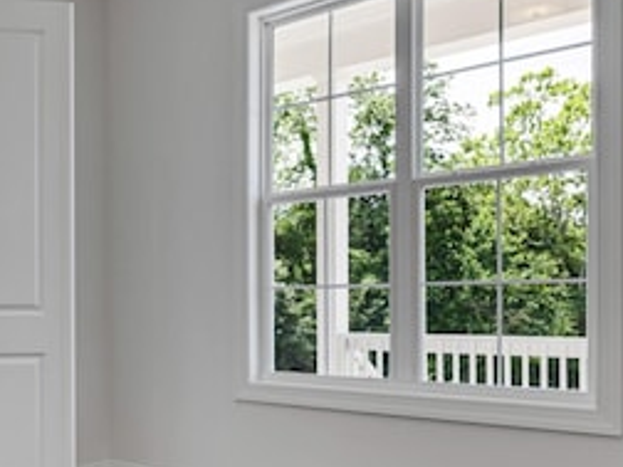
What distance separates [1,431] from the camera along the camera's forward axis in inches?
133

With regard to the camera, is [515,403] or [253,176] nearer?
[515,403]

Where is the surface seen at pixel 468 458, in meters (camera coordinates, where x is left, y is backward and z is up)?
(-0.59, -2.91, -0.85)

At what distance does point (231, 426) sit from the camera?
3644 millimetres

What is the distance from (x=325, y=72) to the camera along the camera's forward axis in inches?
144

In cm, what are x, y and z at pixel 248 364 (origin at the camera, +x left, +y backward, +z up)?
(30, -362, -62)

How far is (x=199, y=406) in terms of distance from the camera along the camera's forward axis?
378cm

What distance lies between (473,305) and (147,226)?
1.80 m

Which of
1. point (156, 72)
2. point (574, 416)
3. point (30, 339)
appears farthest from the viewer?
point (156, 72)

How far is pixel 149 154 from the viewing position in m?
4.08

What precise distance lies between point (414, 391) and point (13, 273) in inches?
72.4

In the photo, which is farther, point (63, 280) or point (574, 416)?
point (63, 280)

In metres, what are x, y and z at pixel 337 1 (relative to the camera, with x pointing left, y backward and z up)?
(-0.10, -3.62, 1.00)

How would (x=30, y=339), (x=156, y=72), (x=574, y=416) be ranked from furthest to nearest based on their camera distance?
(x=156, y=72)
(x=30, y=339)
(x=574, y=416)

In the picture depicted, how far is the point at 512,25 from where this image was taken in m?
3.12

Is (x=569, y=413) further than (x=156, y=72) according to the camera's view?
No

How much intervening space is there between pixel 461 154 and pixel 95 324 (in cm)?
211

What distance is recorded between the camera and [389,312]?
3.28 meters

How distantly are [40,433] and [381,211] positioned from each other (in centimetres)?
181

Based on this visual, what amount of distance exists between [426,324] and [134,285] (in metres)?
1.66

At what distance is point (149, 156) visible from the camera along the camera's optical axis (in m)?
4.08

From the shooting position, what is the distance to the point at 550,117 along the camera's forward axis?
3.00 m

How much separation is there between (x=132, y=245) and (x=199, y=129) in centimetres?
72
